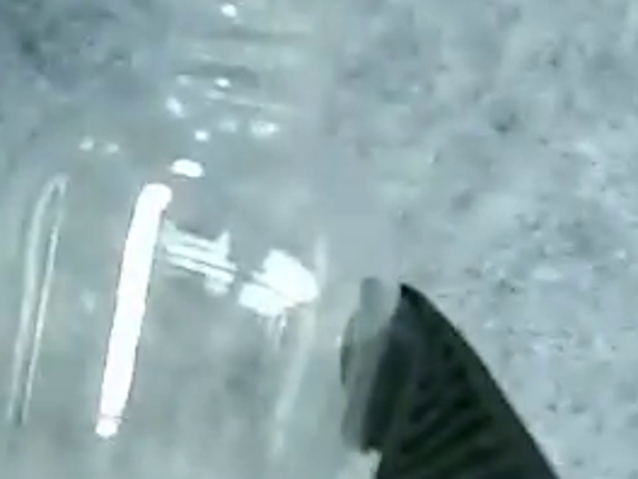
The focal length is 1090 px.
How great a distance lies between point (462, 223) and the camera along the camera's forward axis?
0.16 m

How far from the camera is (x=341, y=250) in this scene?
0.467ft

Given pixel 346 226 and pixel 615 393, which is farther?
pixel 615 393

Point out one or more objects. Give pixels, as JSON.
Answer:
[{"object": "clear bottle", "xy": [153, 267]}]

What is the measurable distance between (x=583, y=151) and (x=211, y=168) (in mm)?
53

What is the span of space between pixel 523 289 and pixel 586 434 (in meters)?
0.03

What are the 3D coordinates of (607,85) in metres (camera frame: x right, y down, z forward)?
(0.038, -0.021, 0.151)

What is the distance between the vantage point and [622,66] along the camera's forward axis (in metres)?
0.15

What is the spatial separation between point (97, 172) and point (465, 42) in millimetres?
51

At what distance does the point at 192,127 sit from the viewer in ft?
0.44

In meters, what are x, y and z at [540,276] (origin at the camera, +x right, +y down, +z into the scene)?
(0.031, 0.005, 0.162)

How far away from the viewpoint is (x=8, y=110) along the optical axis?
0.14m

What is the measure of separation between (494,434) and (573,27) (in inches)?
2.49

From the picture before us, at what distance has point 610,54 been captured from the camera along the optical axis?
0.490 ft

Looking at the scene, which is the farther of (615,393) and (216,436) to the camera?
(615,393)

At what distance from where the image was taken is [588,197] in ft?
0.52

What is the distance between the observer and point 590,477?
0.585 feet
